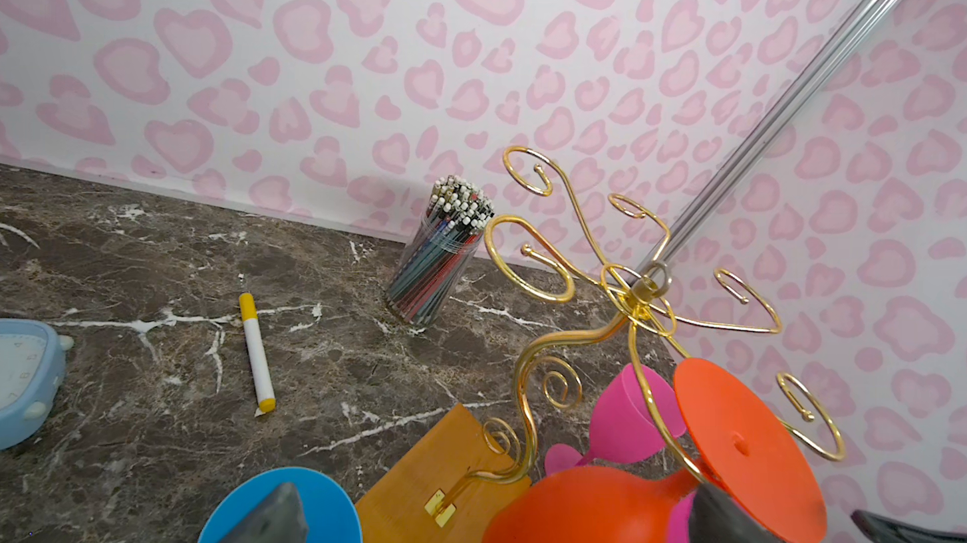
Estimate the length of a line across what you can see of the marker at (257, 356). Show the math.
Real size ≈ 13.6 cm
Endpoints: (245, 293), (268, 412)
Apparent size = √((268 - 245)² + (412 - 293)²) = 121 px
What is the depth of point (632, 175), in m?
0.851
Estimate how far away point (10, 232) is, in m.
0.451
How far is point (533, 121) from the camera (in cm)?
71.3
